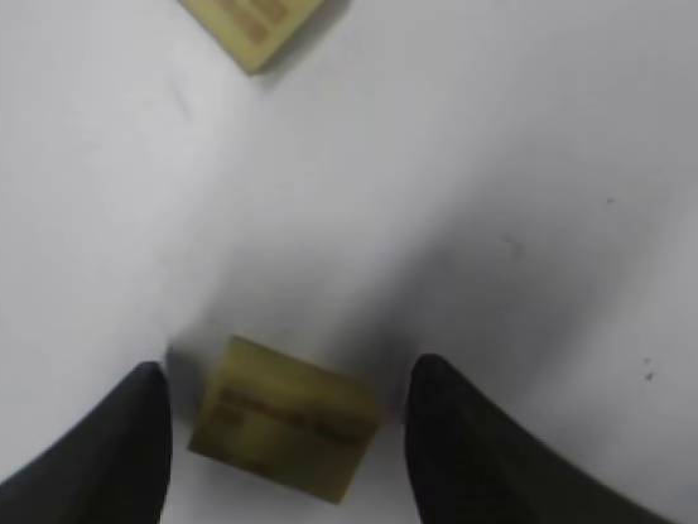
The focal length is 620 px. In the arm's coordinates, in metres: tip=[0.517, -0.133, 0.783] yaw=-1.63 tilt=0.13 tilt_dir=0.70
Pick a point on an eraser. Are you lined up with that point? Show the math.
Eraser: pixel (284, 418)
Going straight down, the gripper lands at: (291, 409)
Gap right in the picture ≈ 0.000 m
Gap up in the picture ≈ 0.005 m
Picture right, in the arm's axes = (cos(yaw), sin(yaw)) = (cos(-1.63), sin(-1.63)) = (-0.059, -0.998)
Picture up, in the arm's axes = (-sin(yaw), cos(yaw)) = (0.998, -0.059)
Move = gap right · picture right + gap up · picture up = 0.000 · (-0.059, -0.998) + 0.005 · (0.998, -0.059) = (0.005, 0.000) m
Target = tip + move = (0.517, -0.133) + (0.005, 0.000) = (0.522, -0.133) m
Distance to move = √(0.005² + 0.000²) = 0.005 m
Lined up (within 0.02 m)? 0.005 < 0.02, so yes
